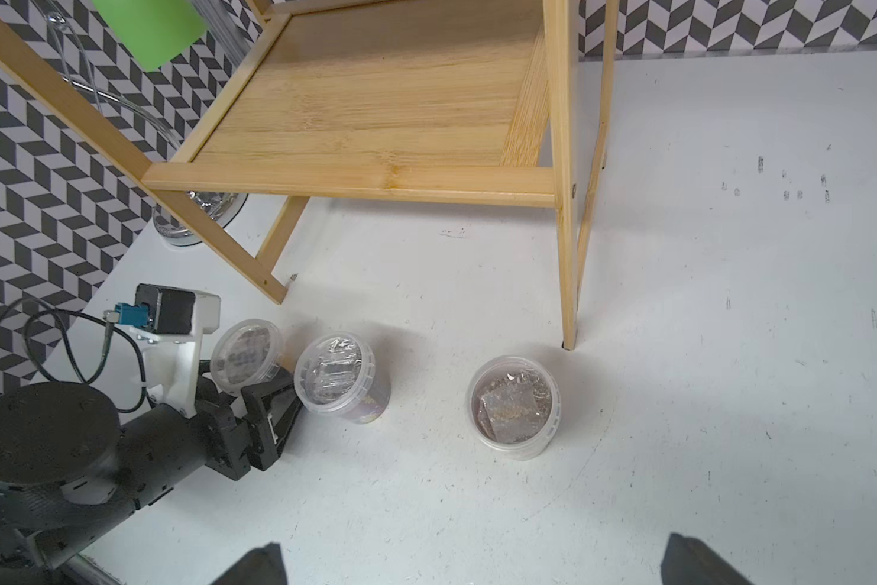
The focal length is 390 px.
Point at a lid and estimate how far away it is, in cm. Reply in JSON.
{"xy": [250, 346], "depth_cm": 36.0}
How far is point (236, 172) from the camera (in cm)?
28.5
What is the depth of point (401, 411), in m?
0.36
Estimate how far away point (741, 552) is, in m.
0.26
